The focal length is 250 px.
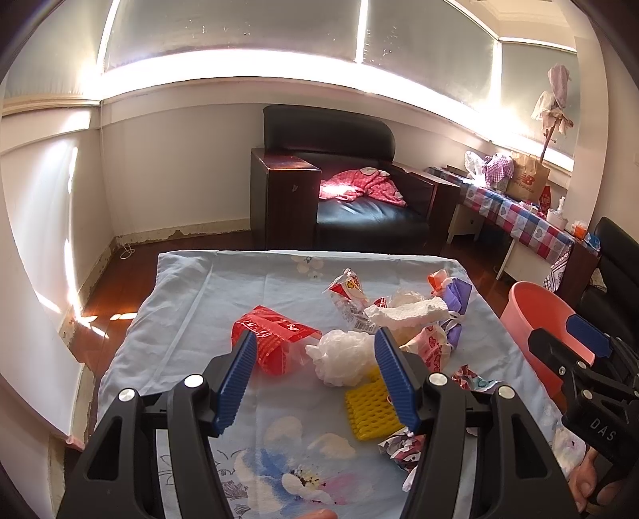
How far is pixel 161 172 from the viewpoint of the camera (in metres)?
1.15

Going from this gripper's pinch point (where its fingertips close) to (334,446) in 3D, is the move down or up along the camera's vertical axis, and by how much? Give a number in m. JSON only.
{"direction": "down", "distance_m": 0.115}

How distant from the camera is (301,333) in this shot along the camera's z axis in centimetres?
23.9

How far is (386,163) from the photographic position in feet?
4.25

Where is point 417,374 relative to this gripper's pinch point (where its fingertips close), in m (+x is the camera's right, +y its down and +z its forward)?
(0.037, 0.003, -0.051)

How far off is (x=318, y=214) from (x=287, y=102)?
0.79 metres

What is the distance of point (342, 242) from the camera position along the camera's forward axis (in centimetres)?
94.1

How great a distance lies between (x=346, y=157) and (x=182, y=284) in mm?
1226

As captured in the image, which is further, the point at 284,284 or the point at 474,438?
the point at 284,284

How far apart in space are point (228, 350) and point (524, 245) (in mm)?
1680

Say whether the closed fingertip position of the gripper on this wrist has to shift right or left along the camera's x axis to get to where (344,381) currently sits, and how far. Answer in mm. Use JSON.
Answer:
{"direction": "right", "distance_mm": 24}

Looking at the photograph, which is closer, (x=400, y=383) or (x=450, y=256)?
(x=400, y=383)

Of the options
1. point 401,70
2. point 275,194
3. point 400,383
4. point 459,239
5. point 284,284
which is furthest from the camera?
point 459,239

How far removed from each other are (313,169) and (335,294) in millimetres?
617

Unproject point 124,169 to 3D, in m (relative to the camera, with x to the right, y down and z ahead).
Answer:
(-1.160, -0.606, 1.034)

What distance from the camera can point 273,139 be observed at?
1.14 meters

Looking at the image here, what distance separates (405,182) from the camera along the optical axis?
1.16m

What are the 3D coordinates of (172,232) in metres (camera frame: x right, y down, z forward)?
(-0.950, -0.249, 1.391)

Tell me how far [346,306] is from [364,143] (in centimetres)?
131.8

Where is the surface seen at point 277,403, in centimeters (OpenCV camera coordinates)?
(-3.8, 12.2, 20.2)

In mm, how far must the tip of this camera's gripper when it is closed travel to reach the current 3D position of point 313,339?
117

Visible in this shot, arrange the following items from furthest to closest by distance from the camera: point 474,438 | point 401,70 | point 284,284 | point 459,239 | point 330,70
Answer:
point 459,239 → point 401,70 → point 330,70 → point 284,284 → point 474,438

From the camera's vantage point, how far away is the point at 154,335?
9.20 inches

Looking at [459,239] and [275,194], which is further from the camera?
[459,239]

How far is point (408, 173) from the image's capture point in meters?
1.13

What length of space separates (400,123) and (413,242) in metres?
1.00

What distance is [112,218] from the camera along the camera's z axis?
3.835ft
